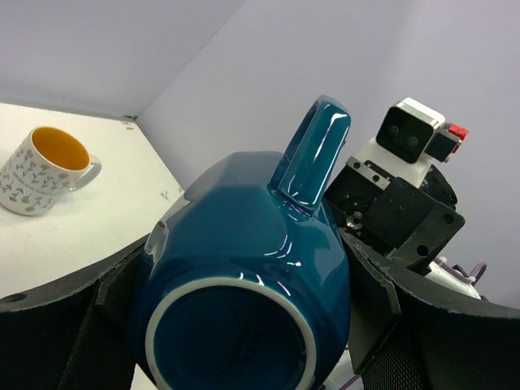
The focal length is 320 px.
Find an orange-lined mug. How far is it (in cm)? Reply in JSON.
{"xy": [51, 164], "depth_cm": 43.1}
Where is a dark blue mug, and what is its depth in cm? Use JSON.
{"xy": [242, 302], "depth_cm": 8.0}
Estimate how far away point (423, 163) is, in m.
0.274
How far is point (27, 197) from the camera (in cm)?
45.6
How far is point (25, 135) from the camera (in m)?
0.581
